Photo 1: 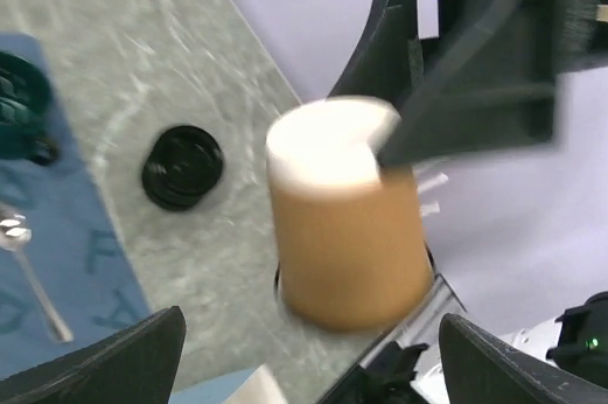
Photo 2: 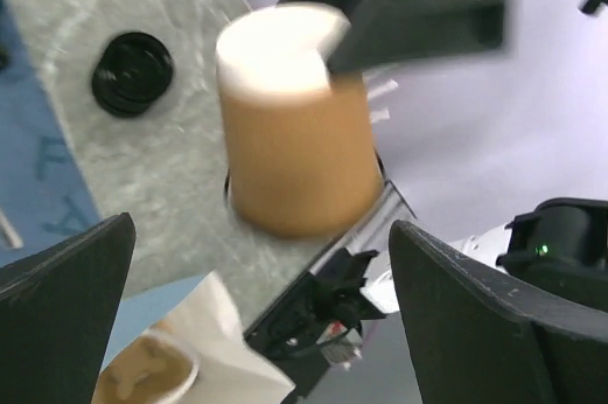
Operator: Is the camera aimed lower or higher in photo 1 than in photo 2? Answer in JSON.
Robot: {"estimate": "higher"}
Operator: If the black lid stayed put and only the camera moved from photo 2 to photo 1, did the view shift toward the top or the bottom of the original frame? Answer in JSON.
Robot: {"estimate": "the top"}
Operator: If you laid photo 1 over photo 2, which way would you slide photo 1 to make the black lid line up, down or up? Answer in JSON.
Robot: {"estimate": "up"}
